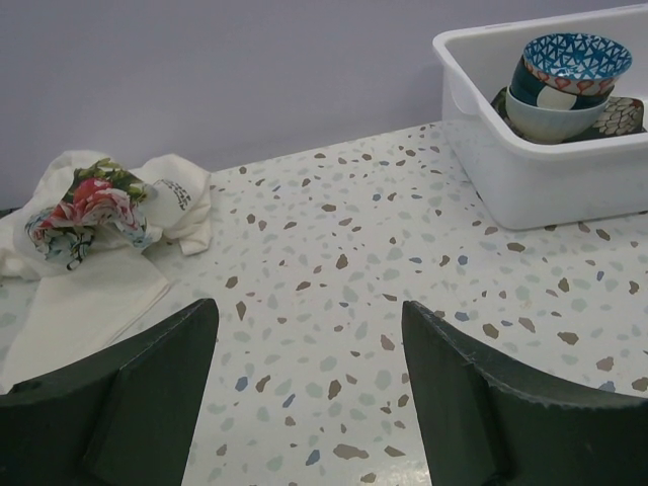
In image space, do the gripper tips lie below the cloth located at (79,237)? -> Yes.
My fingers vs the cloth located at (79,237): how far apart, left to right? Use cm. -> Maybe 29.3 centimeters to the left.
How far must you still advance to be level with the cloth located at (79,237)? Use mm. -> It's 243 millimeters.
